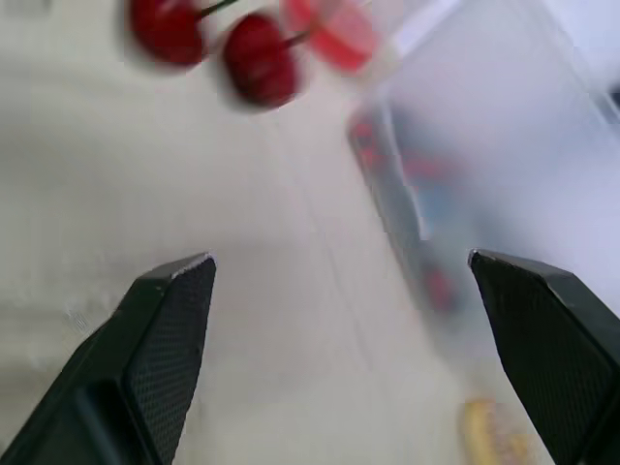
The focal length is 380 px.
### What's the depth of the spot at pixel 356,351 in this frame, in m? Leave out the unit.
0.331

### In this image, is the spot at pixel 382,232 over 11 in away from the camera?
yes

